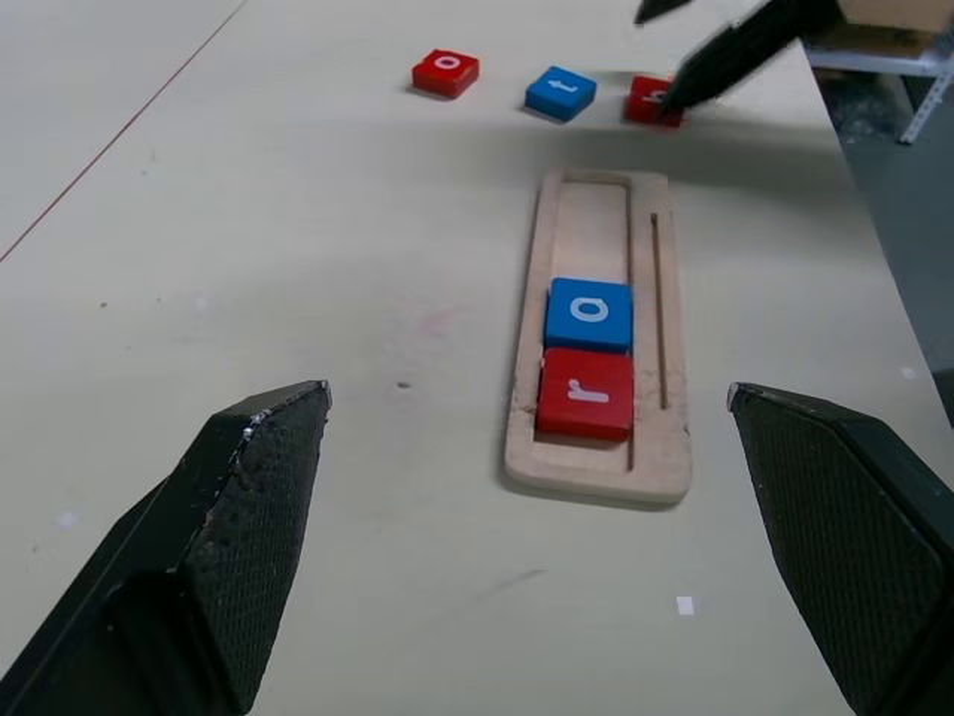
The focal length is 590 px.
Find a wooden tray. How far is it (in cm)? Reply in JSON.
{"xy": [604, 223], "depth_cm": 25.8}
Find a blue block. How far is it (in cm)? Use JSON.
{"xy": [588, 312], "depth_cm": 21.5}
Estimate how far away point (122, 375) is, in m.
0.210
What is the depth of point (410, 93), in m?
0.333
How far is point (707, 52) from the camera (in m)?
0.284
